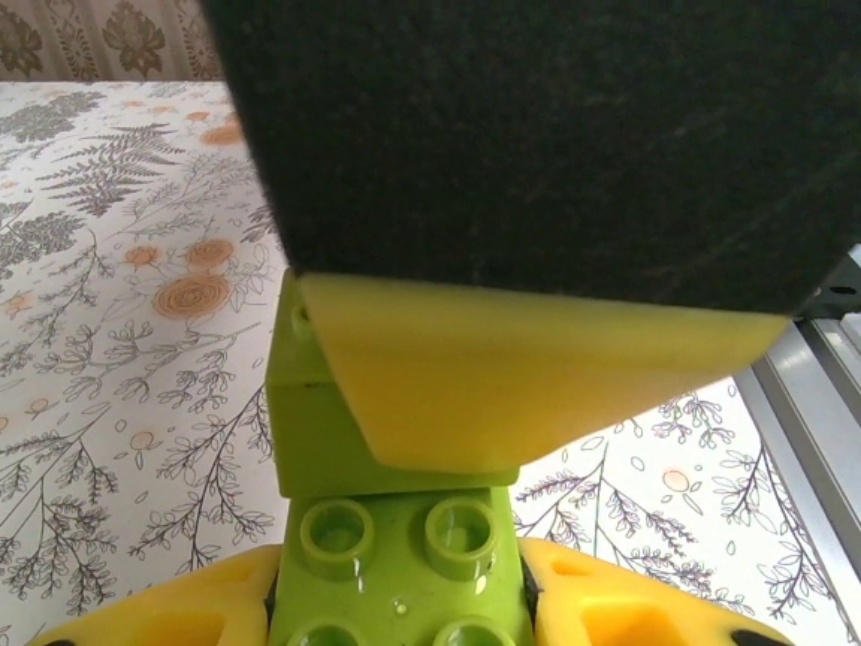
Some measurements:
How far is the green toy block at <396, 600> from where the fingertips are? I estimate 2.3 cm.
